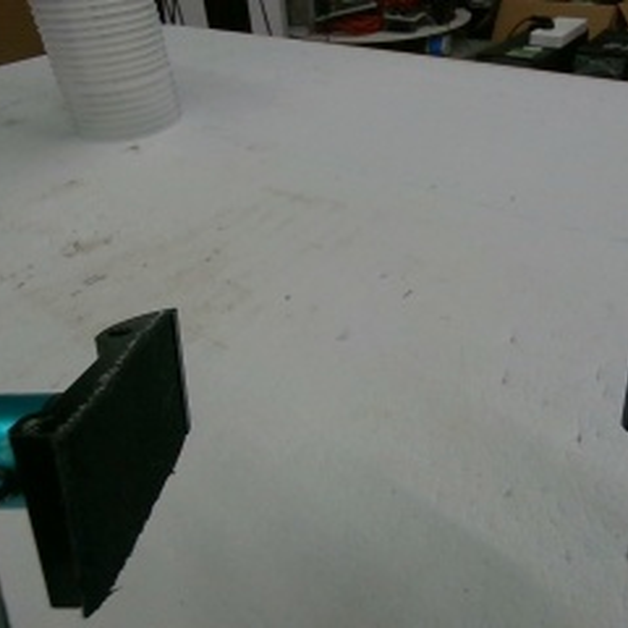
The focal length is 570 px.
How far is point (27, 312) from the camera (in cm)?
21.7
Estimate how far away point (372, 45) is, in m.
2.528
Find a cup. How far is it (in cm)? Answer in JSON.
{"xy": [111, 66], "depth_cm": 33.1}
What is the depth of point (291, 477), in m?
0.151
